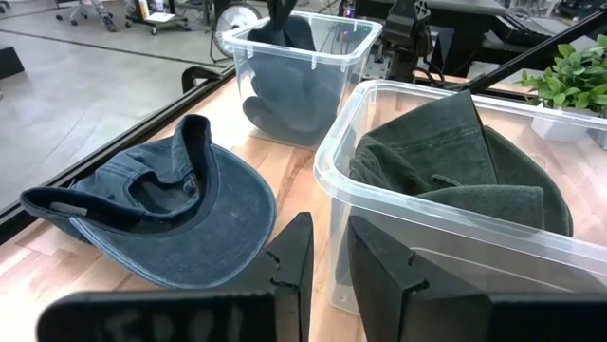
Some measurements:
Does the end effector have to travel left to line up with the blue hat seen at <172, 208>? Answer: yes
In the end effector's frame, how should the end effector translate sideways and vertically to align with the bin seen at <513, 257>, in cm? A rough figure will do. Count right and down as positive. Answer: [+10, +5]
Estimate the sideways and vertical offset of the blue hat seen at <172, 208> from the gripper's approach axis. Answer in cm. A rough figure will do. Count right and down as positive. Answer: [-16, +10]
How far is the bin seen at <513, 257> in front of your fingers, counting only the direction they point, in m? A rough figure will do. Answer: 0.05
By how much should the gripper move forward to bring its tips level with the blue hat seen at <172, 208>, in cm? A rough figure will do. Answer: 22
